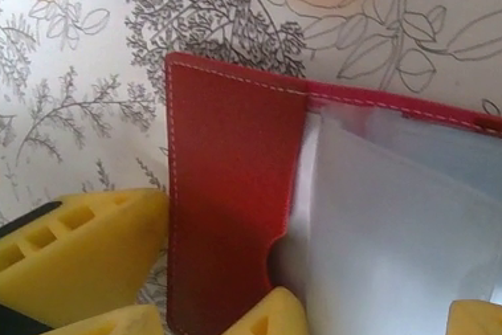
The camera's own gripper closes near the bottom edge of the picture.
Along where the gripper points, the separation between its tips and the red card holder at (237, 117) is three inches.
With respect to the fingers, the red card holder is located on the left.
